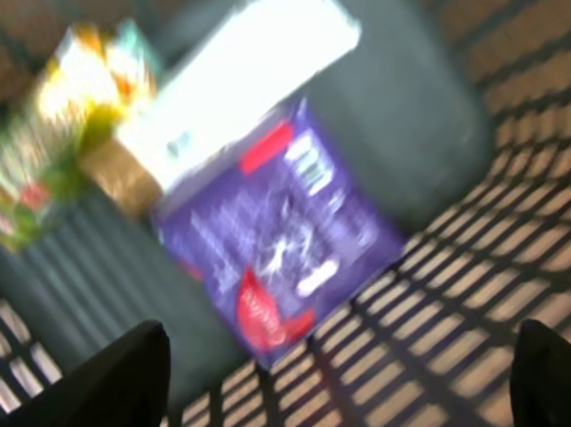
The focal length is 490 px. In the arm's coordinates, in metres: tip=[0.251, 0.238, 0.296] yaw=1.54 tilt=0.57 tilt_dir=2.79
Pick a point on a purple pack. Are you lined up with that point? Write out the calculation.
Purple pack: pixel (278, 234)
Going straight down, the gripper lands at: (259, 253)
Offset right in the picture ≈ 0.012 m
Offset up in the picture ≈ 0.012 m
Picture right, in the arm's axes = (cos(yaw), sin(yaw)) = (cos(1.54), sin(1.54)) = (0.031, 1.000)
Picture up, in the arm's axes = (-sin(yaw), cos(yaw)) = (-1.000, 0.031)
Move = offset right × picture right + offset up × picture up = 0.012 × (0.031, 1.000) + 0.012 × (-1.000, 0.031) = (-0.012, 0.012) m
Target = tip + move = (0.251, 0.238) + (-0.012, 0.012) = (0.239, 0.250) m
Length of the move = √((-0.012)² + 0.012²) = 0.017 m
Lined up (within 0.02 m)? 0.017 < 0.02, so yes
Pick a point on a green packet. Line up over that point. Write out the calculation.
Green packet: pixel (26, 208)
Going straight down, the gripper lands at: (259, 253)
Offset right in the picture ≈ -0.141 m
Offset up in the picture ≈ 0.027 m
Picture right, in the arm's axes = (cos(yaw), sin(yaw)) = (cos(1.54), sin(1.54)) = (0.031, 1.000)
Picture up, in the arm's axes = (-sin(yaw), cos(yaw)) = (-1.000, 0.031)
Move = offset right × picture right + offset up × picture up = -0.141 × (0.031, 1.000) + 0.027 × (-1.000, 0.031) = (-0.031, -0.140) m
Target = tip + move = (0.251, 0.238) + (-0.031, -0.140) = (0.220, 0.098) m
Length of the move = √((-0.031)² + (-0.140)²) = 0.143 m
Lined up before moving (within 0.02 m)? 0.143 ≥ 0.02, so no
